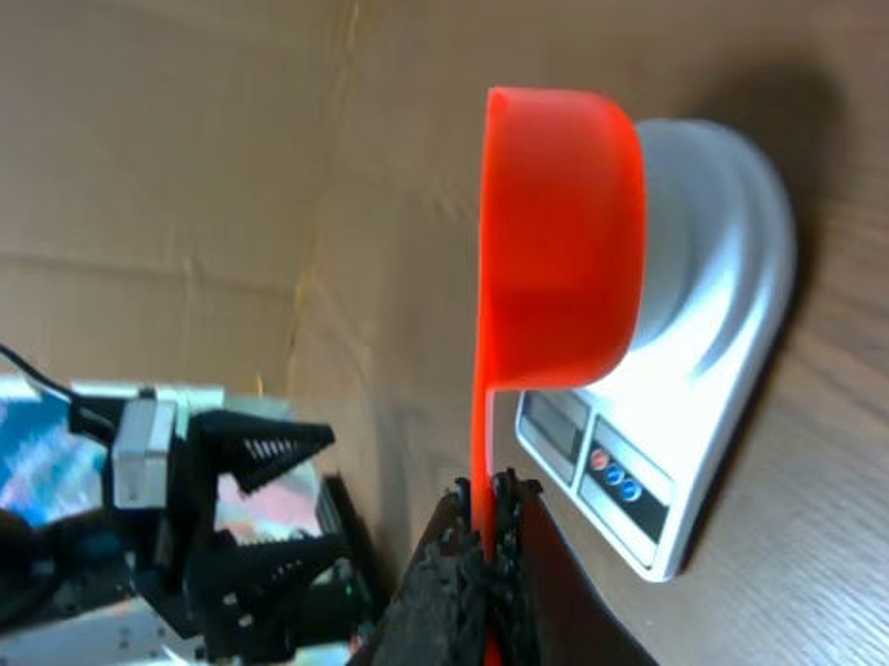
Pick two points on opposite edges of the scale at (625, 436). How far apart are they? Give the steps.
Real size ≈ 21.7 cm
Edges: (586, 516), (741, 137)
Size in pixels = sqrt((741 - 586)^2 + (516 - 137)^2) = 409 px
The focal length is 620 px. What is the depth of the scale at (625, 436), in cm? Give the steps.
Depth = focal length * real size / size in pixels = 620 * 21.7 / 409 = 32.9 cm
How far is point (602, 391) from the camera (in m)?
0.337
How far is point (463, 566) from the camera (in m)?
0.074
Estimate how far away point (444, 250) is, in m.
0.591
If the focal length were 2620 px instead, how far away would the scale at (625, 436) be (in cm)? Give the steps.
Depth = focal length * real size / size in pixels = 2620 * 21.7 / 409 = 139.0 cm
